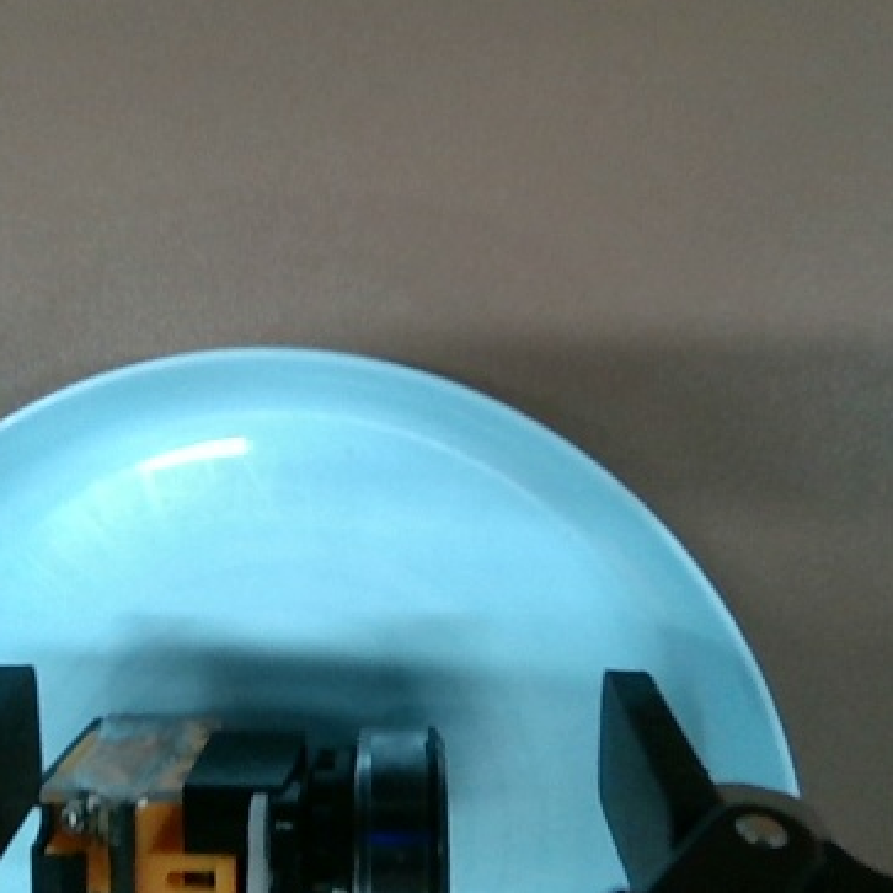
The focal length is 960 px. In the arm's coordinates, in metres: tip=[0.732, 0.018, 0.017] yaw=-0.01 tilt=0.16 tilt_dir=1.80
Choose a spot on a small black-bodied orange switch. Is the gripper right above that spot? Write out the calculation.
Small black-bodied orange switch: at (237, 845)
Going straight down, the gripper lands at: (327, 700)
Offset right in the picture ≈ -0.011 m
Offset up in the picture ≈ -0.014 m
Picture right, in the arm's axes = (cos(yaw), sin(yaw)) = (cos(-0.01), sin(-0.01)) = (1.000, -0.010)
Picture up, in the arm's axes = (-sin(yaw), cos(yaw)) = (0.010, 1.000)
Move = offset right * picture right + offset up * picture up = -0.011 * (1.000, -0.010) + (-0.014) * (0.010, 1.000) = (-0.011, -0.014) m
New position = tip + move = (0.732, 0.018) + (-0.011, -0.014) = (0.721, 0.004) m
Length of the move = sqrt((-0.011)^2 + (-0.014)^2) = 0.018 m
Lined up (within 0.02 m)? 0.018 < 0.02, so yes
